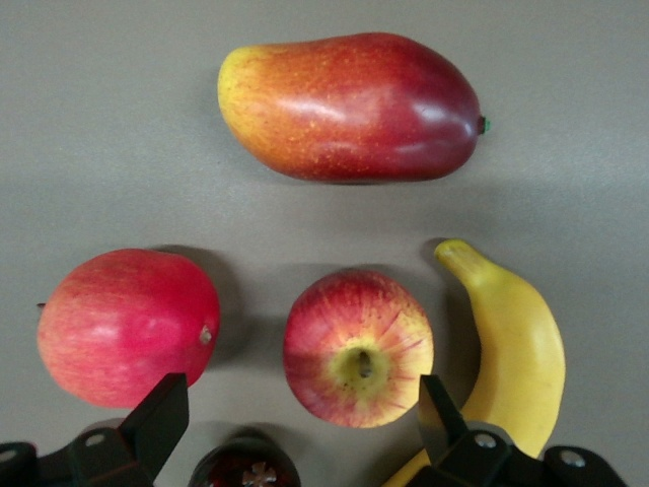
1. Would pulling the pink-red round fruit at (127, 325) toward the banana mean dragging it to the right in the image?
Yes
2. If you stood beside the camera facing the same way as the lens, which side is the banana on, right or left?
Right
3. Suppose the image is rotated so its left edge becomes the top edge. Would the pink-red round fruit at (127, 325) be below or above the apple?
Above
